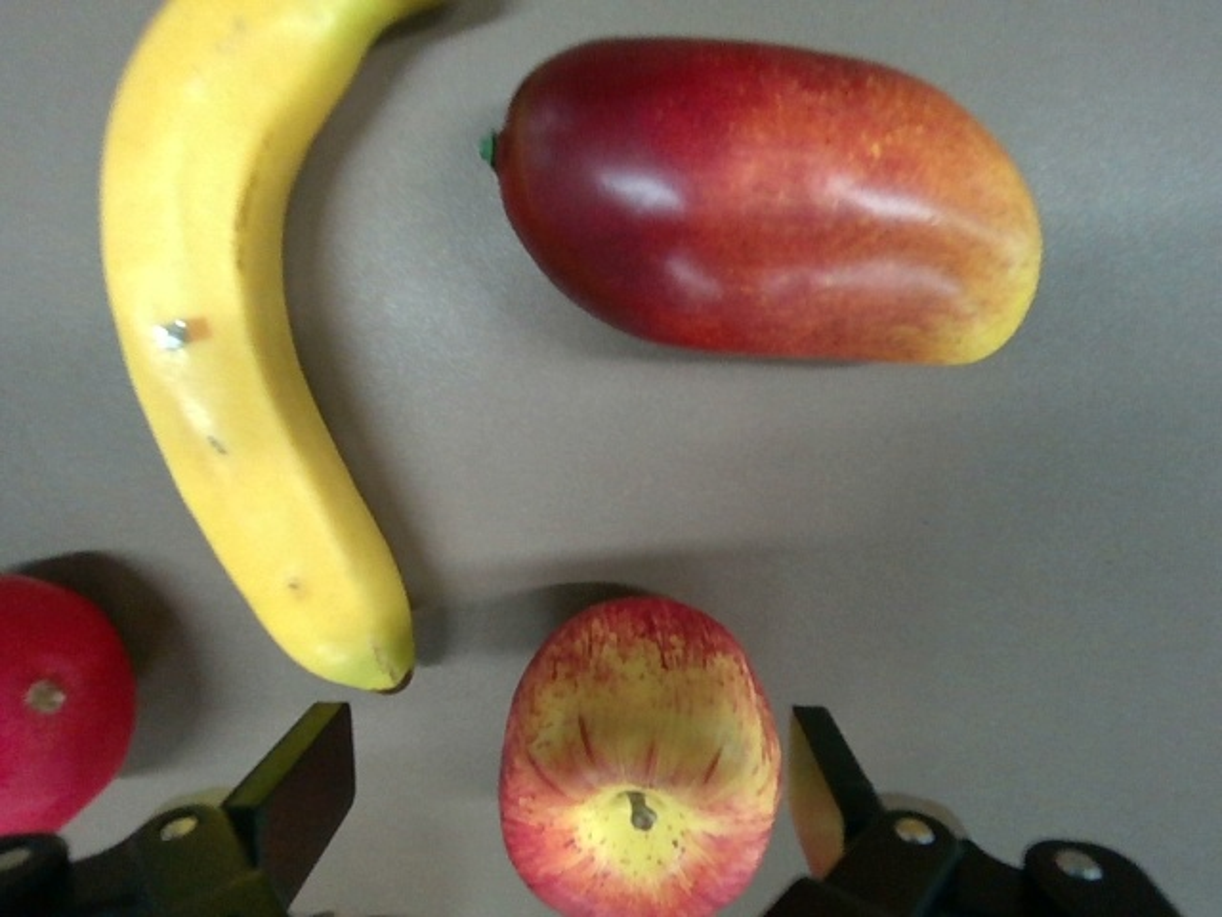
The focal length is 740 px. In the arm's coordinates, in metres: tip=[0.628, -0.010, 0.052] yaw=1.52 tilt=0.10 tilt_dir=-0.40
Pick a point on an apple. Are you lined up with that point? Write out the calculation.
Apple: at (640, 755)
Spot straight below the gripper: (570, 746)
Error right in the image ~ 0.015 m
Error up in the image ~ 0.001 m
Image right, in the arm's axes = (cos(yaw), sin(yaw)) = (cos(1.52), sin(1.52)) = (0.051, 0.999)
Image up, in the arm's axes = (-sin(yaw), cos(yaw)) = (-0.999, 0.051)
Move = error right * image right + error up * image up = 0.015 * (0.051, 0.999) + 0.001 * (-0.999, 0.051) = (0.000, 0.015) m
Target = tip + move = (0.628, -0.010) + (0.000, 0.015) = (0.628, 0.005) m
Distance to move = sqrt(0.000**2 + 0.015**2) = 0.015 m
Lined up (within 0.02 m)? 0.015 < 0.02, so yes
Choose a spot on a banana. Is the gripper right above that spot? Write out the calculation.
Banana: at (239, 344)
Spot straight below the gripper: (570, 746)
Error right in the image ~ -0.078 m
Error up in the image ~ 0.089 m
Image right, in the arm's axes = (cos(yaw), sin(yaw)) = (cos(1.52), sin(1.52)) = (0.051, 0.999)
Image up, in the arm's axes = (-sin(yaw), cos(yaw)) = (-0.999, 0.051)
Move = error right * image right + error up * image up = -0.078 * (0.051, 0.999) + 0.089 * (-0.999, 0.051) = (-0.093, -0.073) m
Target = tip + move = (0.628, -0.010) + (-0.093, -0.073) = (0.535, -0.083) m
Distance to move = sqrt((-0.093)**2 + (-0.073)**2) = 0.118 m
Lined up (within 0.02 m)? 0.118 >= 0.02, so no
